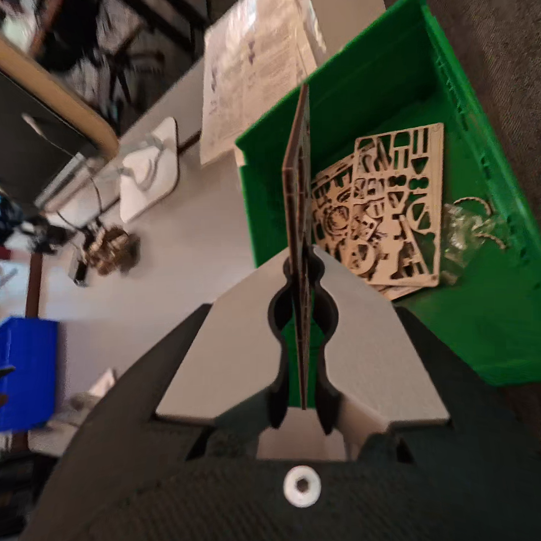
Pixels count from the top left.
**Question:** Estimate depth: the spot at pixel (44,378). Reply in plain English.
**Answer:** Maybe 35.2 in.

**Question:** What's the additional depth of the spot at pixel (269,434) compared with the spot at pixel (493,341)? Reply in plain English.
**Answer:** The spot at pixel (269,434) is 5.9 in farther back.

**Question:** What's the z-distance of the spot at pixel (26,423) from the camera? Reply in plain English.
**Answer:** The spot at pixel (26,423) sits about 32.9 in away.

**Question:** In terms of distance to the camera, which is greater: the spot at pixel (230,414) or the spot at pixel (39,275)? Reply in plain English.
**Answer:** The spot at pixel (39,275), it's more distant.

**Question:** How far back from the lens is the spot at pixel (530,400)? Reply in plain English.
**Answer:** It's roughly 28.2 in from the lens.

